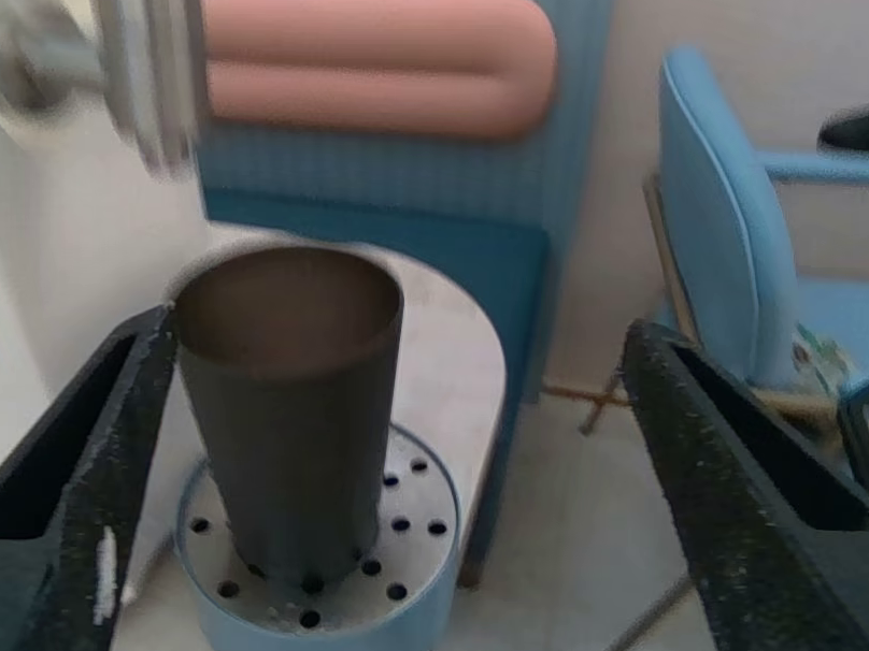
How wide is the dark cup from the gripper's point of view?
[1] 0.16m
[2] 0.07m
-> [2] 0.07m
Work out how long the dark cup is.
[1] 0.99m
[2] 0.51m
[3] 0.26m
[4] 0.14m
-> [4] 0.14m
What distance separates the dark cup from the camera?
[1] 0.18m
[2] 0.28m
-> [2] 0.28m
